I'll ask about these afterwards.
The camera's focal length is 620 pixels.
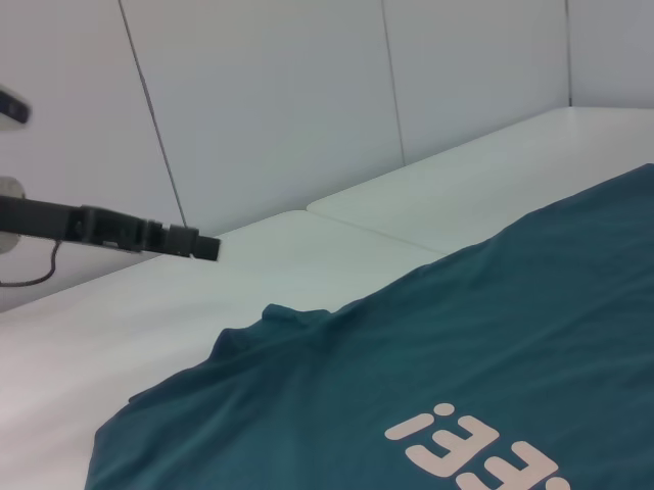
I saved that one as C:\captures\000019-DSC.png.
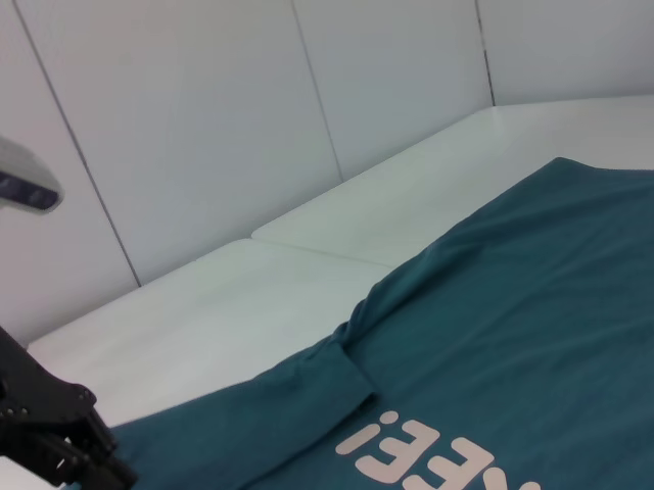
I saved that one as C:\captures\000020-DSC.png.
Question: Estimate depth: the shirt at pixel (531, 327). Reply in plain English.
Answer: Approximately 48.1 cm.

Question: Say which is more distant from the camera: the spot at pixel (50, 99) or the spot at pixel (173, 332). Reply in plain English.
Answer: I'd go with the spot at pixel (50, 99).

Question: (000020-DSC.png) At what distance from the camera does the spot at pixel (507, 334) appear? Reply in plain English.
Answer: 48.2 cm, roughly.

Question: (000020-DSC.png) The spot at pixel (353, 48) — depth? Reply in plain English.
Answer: I'd estimate 105.8 cm.

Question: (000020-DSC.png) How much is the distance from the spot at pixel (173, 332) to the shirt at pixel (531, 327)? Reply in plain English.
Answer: About 39.9 cm apart.

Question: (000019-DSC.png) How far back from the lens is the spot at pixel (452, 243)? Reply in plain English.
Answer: It's roughly 68.3 cm from the lens.

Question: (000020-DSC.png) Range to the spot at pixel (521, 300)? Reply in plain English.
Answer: 52.3 cm from the camera.

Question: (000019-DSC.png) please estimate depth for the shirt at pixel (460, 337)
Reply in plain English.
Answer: Depth: 48.9 cm.

